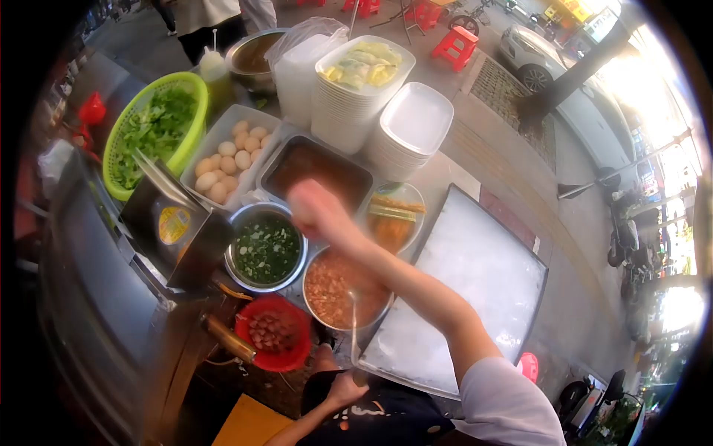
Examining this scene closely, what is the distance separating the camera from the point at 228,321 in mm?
802

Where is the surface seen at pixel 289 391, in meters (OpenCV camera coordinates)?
(-0.437, 0.972, 1.053)

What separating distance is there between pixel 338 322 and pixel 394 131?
406 mm

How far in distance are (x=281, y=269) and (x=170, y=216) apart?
0.884 feet

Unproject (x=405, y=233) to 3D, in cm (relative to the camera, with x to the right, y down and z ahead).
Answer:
(10.3, 1.4, 55.6)

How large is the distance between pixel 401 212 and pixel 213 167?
49.7 cm

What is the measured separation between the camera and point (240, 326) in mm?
852

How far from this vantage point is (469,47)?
1896mm

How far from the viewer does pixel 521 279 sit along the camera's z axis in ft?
2.04

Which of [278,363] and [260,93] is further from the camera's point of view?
[278,363]

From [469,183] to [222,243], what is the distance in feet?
2.33

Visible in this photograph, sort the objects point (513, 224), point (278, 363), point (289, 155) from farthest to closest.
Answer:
point (278, 363) > point (513, 224) > point (289, 155)

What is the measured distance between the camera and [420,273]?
1.062 ft

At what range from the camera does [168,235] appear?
0.28 metres

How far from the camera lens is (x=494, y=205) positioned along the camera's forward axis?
26.83 inches

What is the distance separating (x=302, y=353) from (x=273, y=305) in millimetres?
264

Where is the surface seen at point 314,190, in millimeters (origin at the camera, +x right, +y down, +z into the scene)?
(-67, -53, 309)

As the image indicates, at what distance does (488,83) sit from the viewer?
2.46 metres

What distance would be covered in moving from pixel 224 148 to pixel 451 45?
3.27 meters

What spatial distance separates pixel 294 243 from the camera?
0.49 m

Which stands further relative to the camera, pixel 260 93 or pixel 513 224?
pixel 513 224

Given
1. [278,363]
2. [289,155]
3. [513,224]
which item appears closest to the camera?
[289,155]
